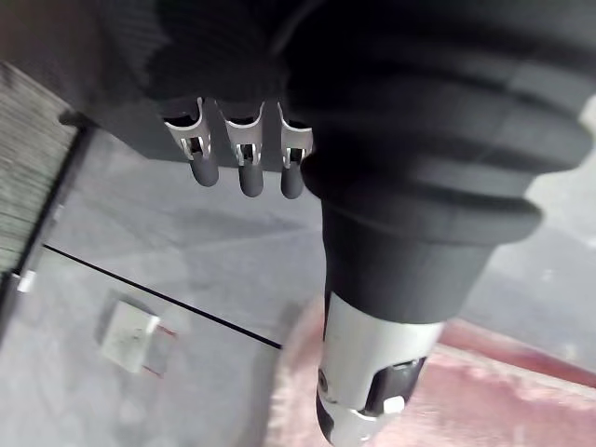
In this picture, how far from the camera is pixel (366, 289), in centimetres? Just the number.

6.1

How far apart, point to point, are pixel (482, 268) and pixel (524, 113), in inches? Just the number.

1.3

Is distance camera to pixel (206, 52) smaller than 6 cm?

no

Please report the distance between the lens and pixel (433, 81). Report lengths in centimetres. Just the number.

4.0

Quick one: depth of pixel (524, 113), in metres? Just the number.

0.045

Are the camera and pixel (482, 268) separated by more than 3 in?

no

